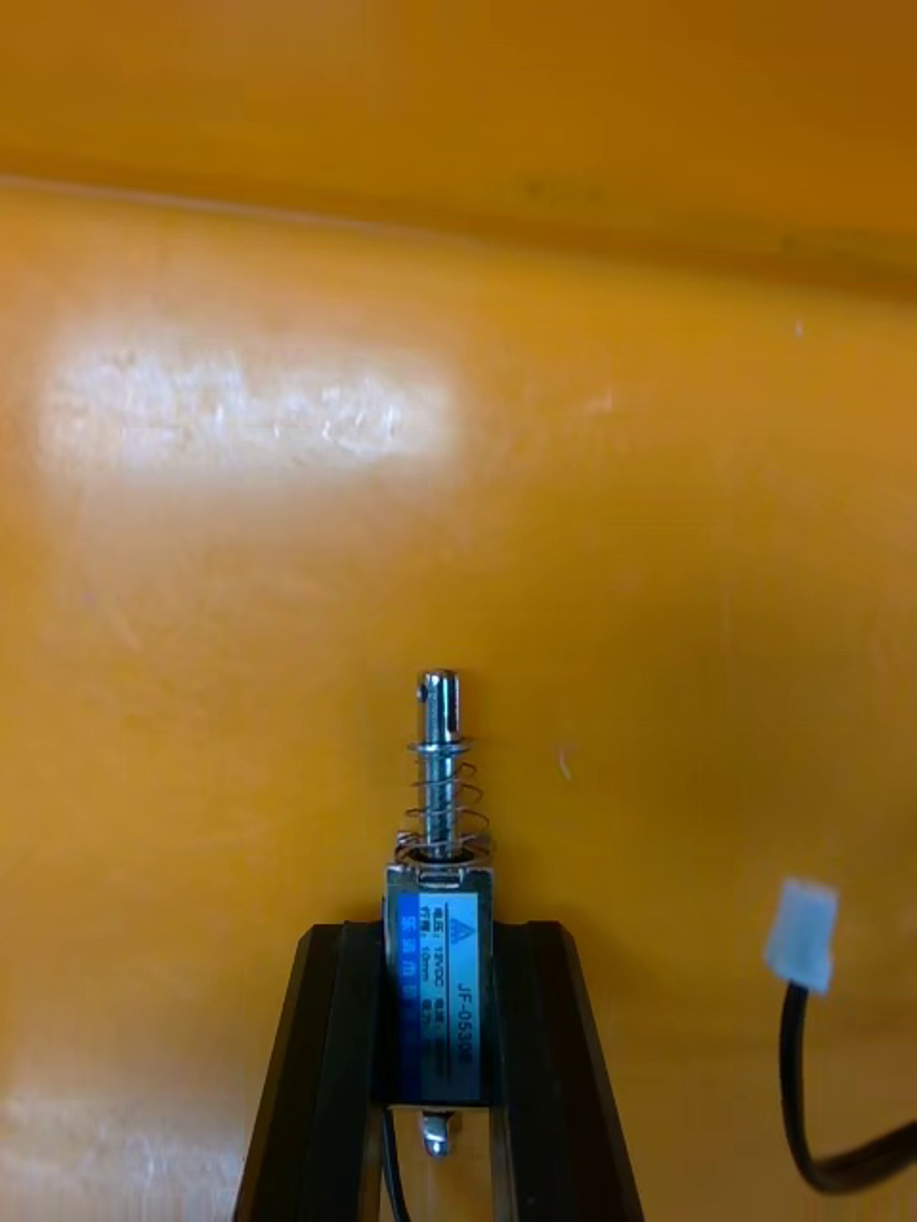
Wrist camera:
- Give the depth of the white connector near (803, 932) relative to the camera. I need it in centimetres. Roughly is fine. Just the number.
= 10
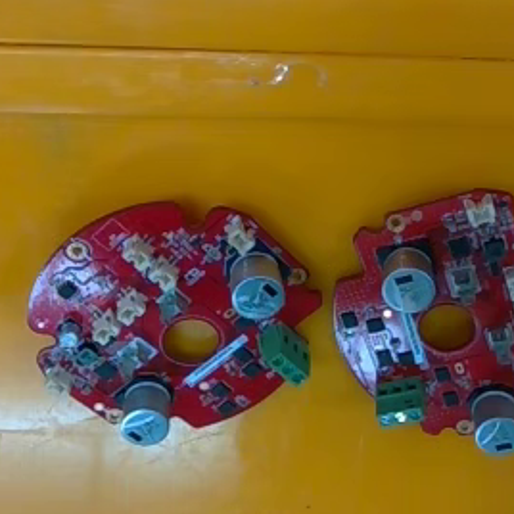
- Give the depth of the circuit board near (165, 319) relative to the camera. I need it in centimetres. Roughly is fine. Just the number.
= 25
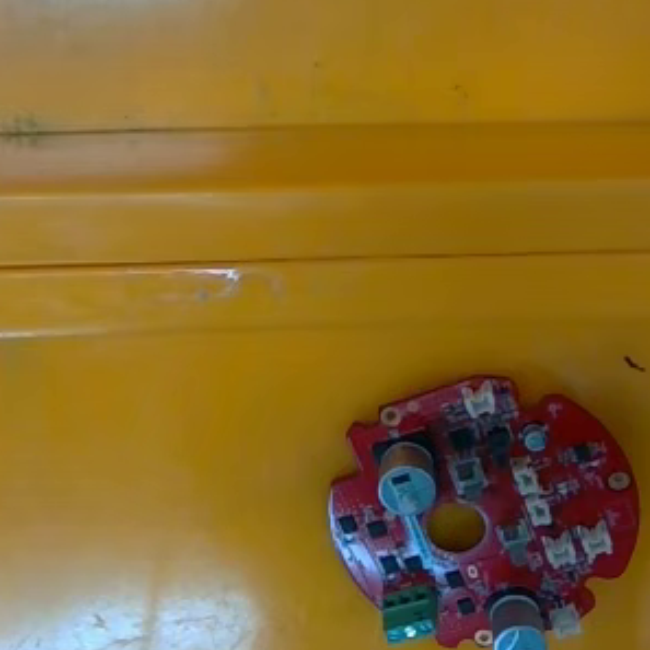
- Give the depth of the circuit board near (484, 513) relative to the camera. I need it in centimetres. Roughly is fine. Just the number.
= 26
